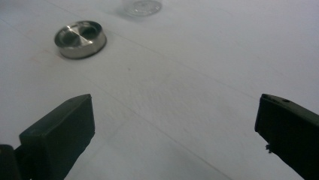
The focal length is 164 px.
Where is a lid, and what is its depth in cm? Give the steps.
Location: (80, 38)
Opposite edges: (58, 48), (102, 31)
Apparent span = sqrt((102 - 58)^2 + (48 - 31)^2) = 47 px
True span: about 6.7 cm
Distance from the camera = focal length * true span / apparent span = 164 * 6.7 / 47 = 23.4 cm
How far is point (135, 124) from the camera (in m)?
0.173
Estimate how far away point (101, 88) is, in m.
0.204
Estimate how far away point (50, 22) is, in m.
0.305
